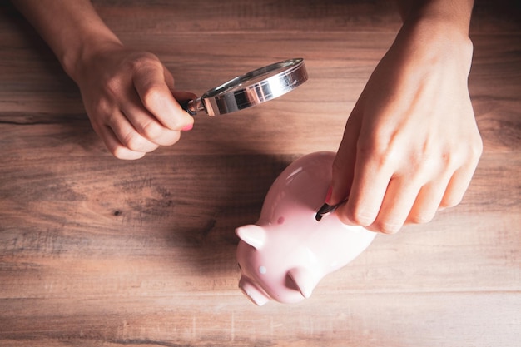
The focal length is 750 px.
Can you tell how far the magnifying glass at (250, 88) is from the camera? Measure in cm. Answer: 51.4 cm.
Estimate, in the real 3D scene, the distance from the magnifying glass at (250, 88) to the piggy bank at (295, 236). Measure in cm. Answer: 12.7 cm.
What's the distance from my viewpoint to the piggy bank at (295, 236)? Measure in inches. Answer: 22.6 in.
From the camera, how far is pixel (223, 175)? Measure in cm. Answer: 67.5 cm.
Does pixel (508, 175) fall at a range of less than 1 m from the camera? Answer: Yes.
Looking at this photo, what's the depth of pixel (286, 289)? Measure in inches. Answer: 22.8 in.
